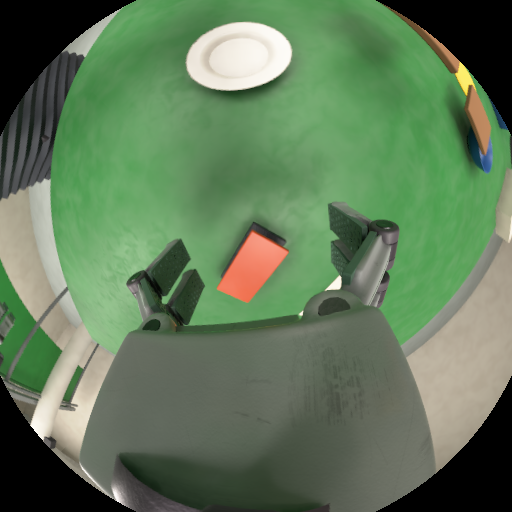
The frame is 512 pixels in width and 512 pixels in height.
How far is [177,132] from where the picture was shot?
0.15 m

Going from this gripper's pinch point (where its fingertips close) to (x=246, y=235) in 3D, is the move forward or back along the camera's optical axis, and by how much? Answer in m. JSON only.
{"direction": "forward", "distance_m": 0.084}

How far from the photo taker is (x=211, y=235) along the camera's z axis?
8.79 inches

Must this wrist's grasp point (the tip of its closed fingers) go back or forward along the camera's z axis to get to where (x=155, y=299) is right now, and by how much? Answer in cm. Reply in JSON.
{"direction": "back", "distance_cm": 6.3}

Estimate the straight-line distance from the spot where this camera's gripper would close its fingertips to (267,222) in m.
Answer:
0.09

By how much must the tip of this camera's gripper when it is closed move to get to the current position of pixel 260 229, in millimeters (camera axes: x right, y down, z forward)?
(4, -28, 79)

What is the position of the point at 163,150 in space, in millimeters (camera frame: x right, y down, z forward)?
(-116, -133, 163)

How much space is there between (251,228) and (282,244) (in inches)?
1.78

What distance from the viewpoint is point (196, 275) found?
0.452 ft

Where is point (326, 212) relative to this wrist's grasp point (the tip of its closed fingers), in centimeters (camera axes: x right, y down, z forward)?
(8.8, -5.1, 7.1)

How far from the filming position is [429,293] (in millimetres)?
276

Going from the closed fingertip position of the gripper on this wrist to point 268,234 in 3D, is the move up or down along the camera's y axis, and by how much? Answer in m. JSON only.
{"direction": "up", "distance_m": 0.022}

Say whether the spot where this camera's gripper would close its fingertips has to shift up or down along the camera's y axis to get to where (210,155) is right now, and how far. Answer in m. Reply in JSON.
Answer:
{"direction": "up", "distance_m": 0.112}

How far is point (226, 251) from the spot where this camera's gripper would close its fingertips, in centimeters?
11.4

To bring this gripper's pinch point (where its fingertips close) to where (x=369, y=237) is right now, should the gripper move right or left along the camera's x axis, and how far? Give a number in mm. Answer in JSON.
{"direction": "right", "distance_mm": 46}

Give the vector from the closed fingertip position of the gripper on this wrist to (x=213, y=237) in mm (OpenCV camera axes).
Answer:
(-59, -20, 96)

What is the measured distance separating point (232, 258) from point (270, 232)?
0.06 meters

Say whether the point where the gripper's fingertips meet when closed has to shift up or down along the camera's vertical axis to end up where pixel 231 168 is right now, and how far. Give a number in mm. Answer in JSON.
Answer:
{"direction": "up", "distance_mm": 97}

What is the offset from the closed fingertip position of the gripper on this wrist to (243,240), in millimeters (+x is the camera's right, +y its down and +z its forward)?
(-18, -15, 88)
